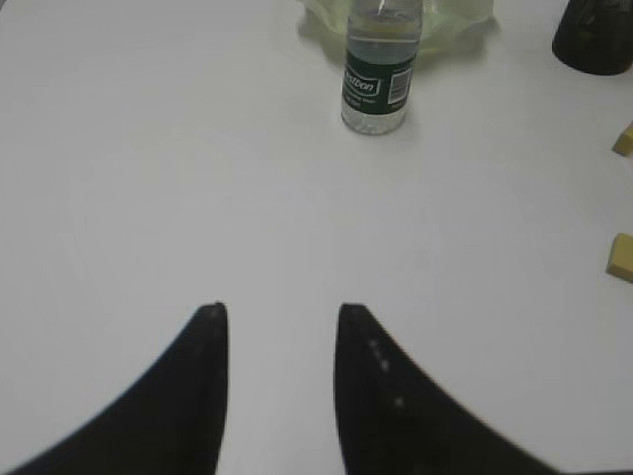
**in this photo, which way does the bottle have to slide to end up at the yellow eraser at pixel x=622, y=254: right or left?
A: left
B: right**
B

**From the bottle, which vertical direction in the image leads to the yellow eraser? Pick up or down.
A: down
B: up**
A

